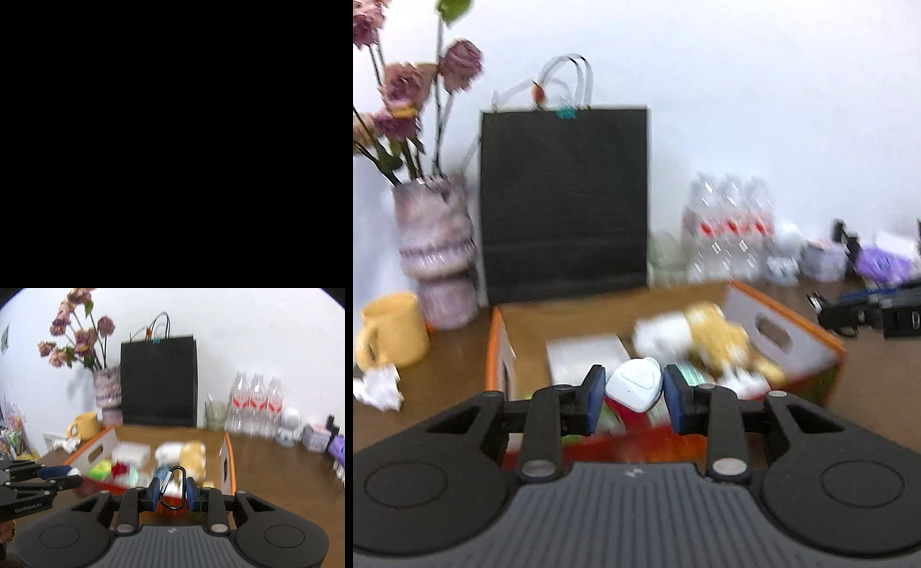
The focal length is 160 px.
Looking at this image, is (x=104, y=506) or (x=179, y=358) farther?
(x=179, y=358)

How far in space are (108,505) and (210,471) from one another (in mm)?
323

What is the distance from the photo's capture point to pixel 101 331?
376 mm

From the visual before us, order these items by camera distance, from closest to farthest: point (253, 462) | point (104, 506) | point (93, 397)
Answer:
1. point (104, 506)
2. point (253, 462)
3. point (93, 397)

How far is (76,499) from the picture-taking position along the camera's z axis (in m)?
0.29

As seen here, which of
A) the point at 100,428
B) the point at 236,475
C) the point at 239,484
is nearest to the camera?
the point at 239,484

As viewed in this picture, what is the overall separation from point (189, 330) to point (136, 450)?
451mm

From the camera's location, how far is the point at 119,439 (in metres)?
0.49

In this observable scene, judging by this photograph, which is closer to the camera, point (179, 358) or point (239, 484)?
point (239, 484)

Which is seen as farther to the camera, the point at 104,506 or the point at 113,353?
the point at 113,353

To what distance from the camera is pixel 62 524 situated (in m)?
0.05

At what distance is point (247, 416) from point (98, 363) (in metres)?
0.56

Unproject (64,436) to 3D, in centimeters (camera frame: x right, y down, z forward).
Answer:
(-75.4, -4.6, 92.2)

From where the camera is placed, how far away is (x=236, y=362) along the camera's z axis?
0.48m

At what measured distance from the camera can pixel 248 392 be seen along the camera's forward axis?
0.47 meters

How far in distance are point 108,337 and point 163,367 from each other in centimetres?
35.3

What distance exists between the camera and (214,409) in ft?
1.83

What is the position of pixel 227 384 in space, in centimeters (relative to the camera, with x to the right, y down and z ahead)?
(19.1, -21.0, 52.5)

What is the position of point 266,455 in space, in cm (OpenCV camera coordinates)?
(28.2, 3.9, 42.8)

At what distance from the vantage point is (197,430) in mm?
416

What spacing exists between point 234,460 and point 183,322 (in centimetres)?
50.0

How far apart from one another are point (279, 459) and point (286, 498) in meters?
0.17

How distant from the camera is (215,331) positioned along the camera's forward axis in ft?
1.45
